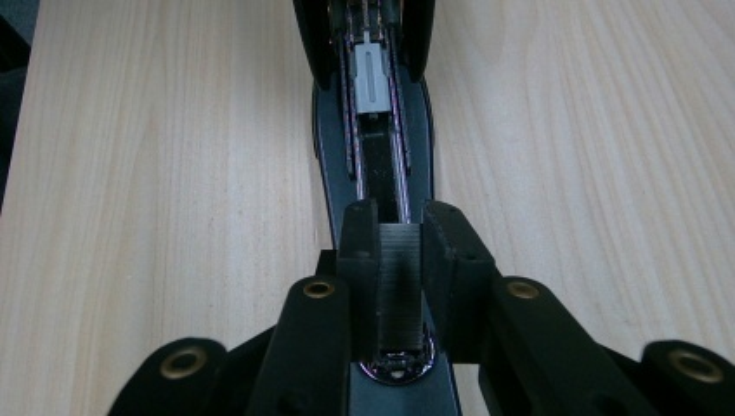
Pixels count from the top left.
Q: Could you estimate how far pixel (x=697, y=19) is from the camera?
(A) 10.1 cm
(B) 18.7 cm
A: B
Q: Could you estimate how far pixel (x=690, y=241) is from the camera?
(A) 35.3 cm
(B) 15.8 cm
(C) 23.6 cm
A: B
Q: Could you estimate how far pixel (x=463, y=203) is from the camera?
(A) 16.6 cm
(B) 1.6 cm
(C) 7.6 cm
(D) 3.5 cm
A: A
